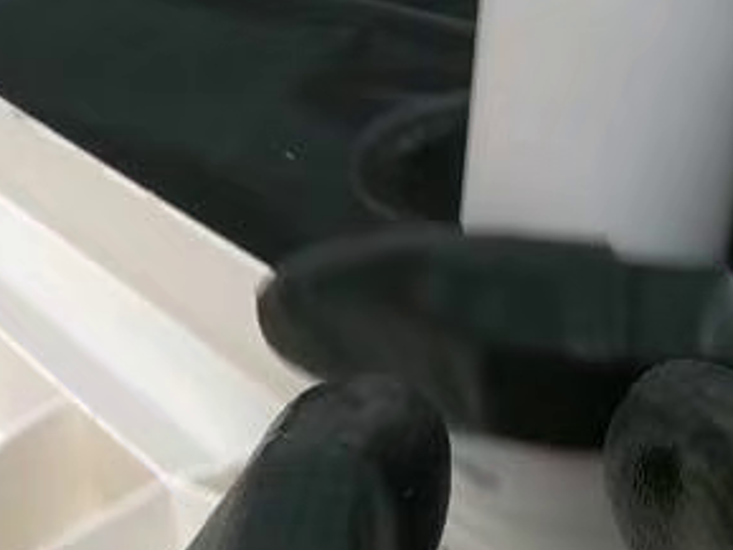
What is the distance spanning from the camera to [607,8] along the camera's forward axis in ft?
0.40

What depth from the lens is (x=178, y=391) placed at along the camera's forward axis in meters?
0.22

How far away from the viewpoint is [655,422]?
0.287ft

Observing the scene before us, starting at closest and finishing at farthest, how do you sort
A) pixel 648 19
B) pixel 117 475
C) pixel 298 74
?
pixel 648 19, pixel 117 475, pixel 298 74

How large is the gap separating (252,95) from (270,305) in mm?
259

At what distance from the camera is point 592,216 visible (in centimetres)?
13.0

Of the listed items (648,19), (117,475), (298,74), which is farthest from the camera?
(298,74)

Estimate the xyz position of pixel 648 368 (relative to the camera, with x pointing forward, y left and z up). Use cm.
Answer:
(10.6, -2.9, -1.0)

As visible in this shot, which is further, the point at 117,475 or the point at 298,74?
the point at 298,74

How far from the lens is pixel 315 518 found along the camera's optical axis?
68mm

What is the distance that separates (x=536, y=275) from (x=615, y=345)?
12 mm

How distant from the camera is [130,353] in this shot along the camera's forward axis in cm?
23.1

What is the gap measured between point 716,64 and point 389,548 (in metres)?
0.08

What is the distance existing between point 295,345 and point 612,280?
52 mm

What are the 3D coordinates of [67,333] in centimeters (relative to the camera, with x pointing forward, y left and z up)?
(23.9, 6.8, -1.4)

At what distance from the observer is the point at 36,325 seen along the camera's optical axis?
24.3cm

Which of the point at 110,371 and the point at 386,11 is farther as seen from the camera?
the point at 386,11

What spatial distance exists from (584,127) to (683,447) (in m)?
0.06

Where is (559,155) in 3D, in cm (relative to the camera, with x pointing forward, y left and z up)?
(13.0, -2.4, 1.5)

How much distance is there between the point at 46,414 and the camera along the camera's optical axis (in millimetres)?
183

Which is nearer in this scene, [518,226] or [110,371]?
[518,226]

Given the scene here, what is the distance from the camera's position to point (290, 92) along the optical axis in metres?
0.40

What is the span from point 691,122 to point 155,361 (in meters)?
0.14
